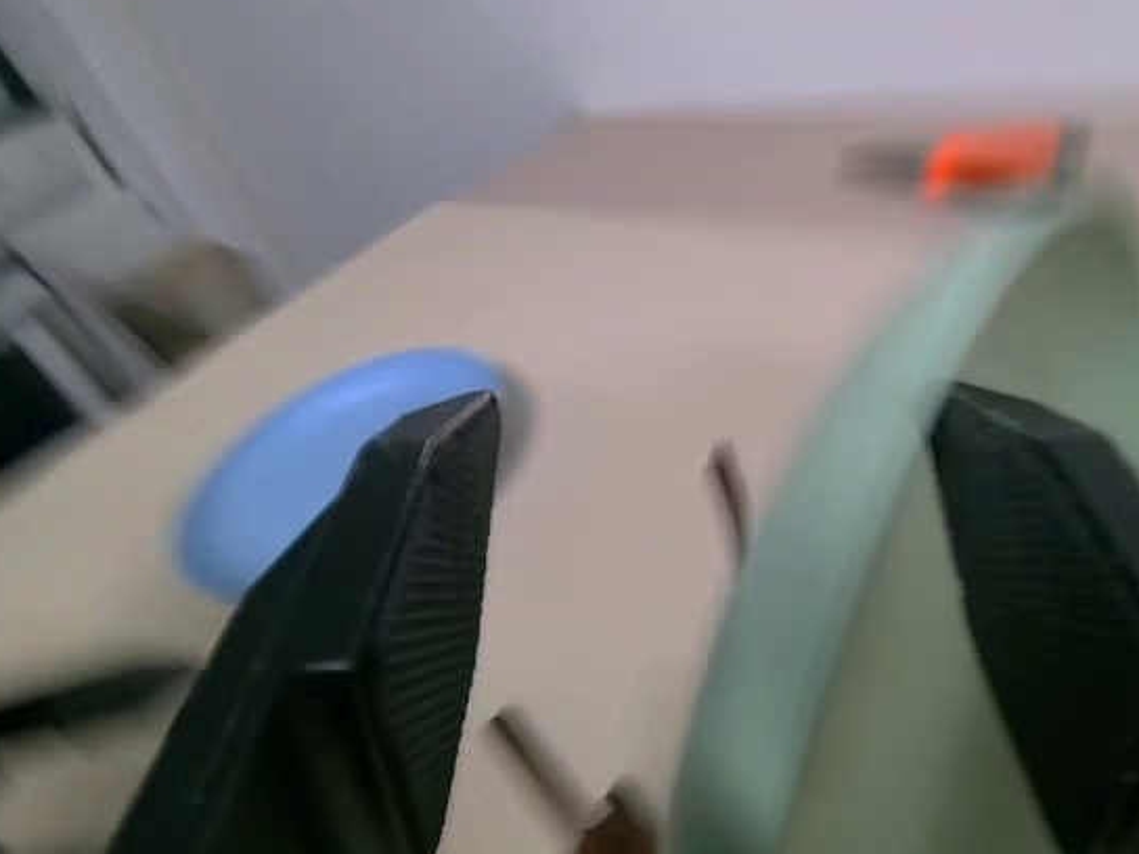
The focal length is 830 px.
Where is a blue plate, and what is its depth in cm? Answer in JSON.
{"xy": [377, 394], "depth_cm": 52.0}
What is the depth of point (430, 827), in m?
0.071
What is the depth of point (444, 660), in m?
0.073
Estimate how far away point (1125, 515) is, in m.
0.069
